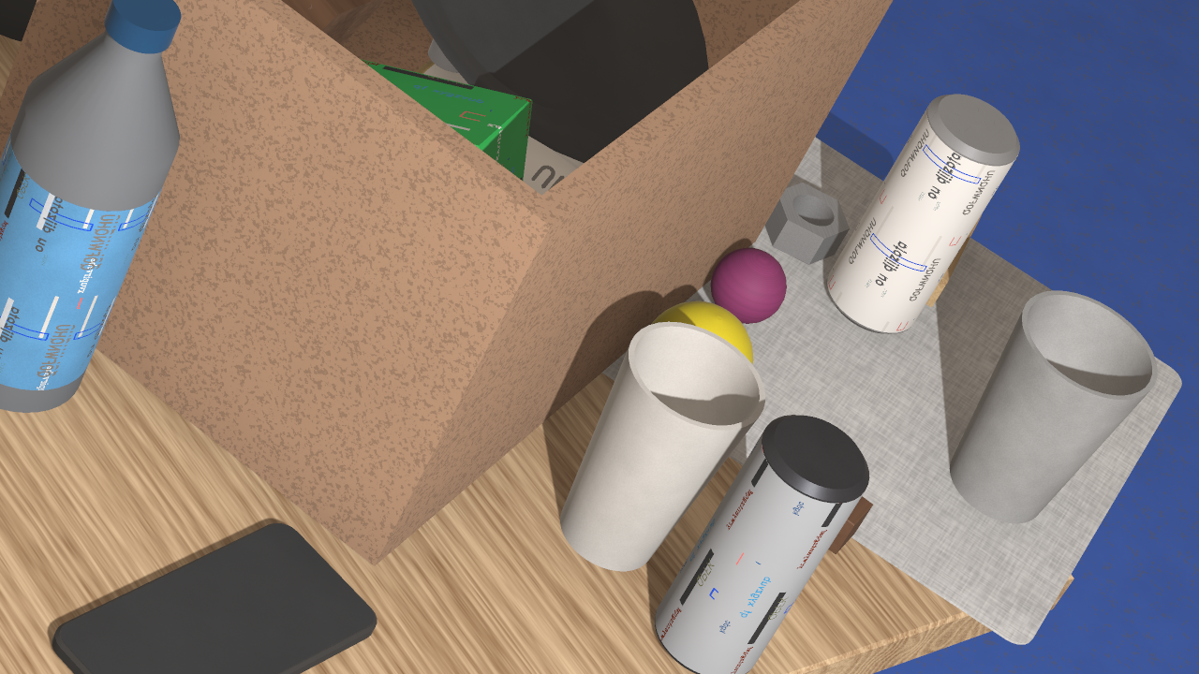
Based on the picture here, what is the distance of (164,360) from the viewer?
1.632 m

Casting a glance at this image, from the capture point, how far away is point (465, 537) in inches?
65.29

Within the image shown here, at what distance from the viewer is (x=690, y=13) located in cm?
179.0

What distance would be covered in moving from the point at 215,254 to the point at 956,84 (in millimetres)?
1826

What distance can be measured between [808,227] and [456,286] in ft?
1.375

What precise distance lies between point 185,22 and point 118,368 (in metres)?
0.193

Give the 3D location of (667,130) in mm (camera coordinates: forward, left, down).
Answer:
(1565, -30, -92)

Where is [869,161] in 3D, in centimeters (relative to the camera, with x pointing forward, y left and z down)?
(318.2, -24.4, -15.9)

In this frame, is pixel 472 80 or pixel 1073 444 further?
pixel 1073 444

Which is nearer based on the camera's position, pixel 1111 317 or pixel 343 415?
pixel 343 415

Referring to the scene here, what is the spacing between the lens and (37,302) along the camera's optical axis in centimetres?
155.8

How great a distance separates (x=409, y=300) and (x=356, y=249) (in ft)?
0.108

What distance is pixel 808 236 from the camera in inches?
74.90

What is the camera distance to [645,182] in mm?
1585

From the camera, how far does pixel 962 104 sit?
1.834m

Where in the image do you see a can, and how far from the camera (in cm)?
(762, 545), 159.3 cm

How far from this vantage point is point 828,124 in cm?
319.9

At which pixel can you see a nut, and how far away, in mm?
(806, 224), 1904 mm

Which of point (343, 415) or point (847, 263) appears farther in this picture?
point (847, 263)
